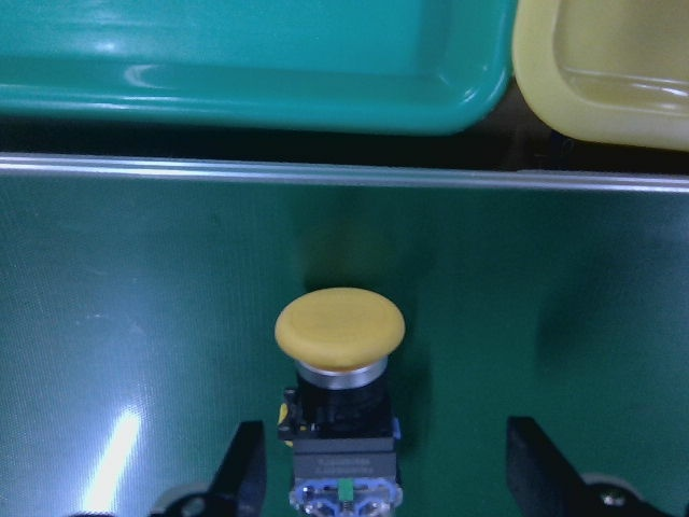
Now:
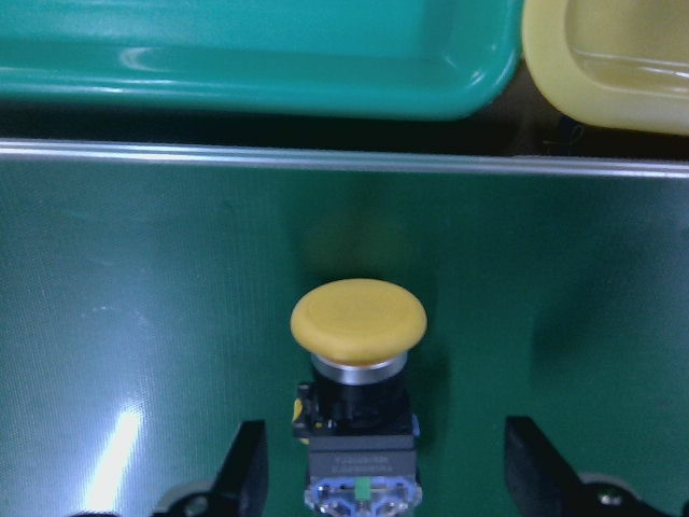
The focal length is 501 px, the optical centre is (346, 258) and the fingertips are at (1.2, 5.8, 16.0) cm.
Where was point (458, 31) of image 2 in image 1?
[452, 51]
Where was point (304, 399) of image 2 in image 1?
[289, 403]
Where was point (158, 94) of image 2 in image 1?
[159, 110]
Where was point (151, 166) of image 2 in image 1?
[143, 180]
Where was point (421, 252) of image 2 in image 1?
[406, 262]
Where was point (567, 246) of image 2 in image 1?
[556, 255]
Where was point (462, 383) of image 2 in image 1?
[444, 387]
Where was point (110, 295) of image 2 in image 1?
[103, 304]
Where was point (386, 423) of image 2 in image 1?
[366, 427]
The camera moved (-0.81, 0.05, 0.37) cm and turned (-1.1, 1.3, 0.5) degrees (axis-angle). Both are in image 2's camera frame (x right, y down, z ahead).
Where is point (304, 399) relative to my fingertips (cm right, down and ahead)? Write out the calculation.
In image 1: (289, 403)
Lens distortion: small
Without the rotation = (289, 403) rotated by (1.1, -1.3, -0.5) degrees = (279, 394)
Shift in x = 279 - 304 = -25 px
Pixels from centre = 279 - 346 = -67 px
Depth = (focal length · move right - pixels from centre · move ahead) / shift = (501 · (-0.81) - (-67) · 0.37) / (-25) = (-405.81 - (-24.79)) / (-25) = -381.02 / (-25) = 15.2 cm
Right of the camera = (x - centre x) · depth / focal length = (304 - 346) · 15.2 / 501 = -1.3 cm
Down from the camera = (y - centre y) · depth / focal length = (399 - 258) · 15.2 / 501 = 4.3 cm
Offset = (right, down, depth) - fingertips = (-1.3, 4.3, 15.2) - (1.2, 5.8, 16.0) = (-2.5, -1.5, -0.8) cm
If I closed now, would that point be between the fingertips? maybe
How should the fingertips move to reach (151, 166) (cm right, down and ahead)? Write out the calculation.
In image 1: (143, 180)
Lens distortion: small
Without the rotation = (143, 180) rotated by (1.1, -1.3, -0.5) degrees = (128, 171)
Shift in x = 128 - 151 = -23 px
Pixels from centre = 128 - 346 = -218 px
Depth = (focal length · move right - pixels from centre · move ahead) / shift = (501 · (-0.81) - (-218) · 0.37) / (-23) = (-405.81 - (-80.66)) / (-23) = -325.15 / (-23) = 14.1 cm
Right of the camera = (x - centre x) · depth / focal length = (151 - 346) · 14.1 / 501 = -5.5 cm
Down from the camera = (y - centre y) · depth / focal length = (166 - 258) · 14.1 / 501 = -2.6 cm
Offset = (right, down, depth) - fingertips = (-5.5, -2.6, 14.1) - (1.2, 5.8, 16.0) = (-6.7, -8.4, -1.9) cm
If I closed now, would that point be between the fingertips? no
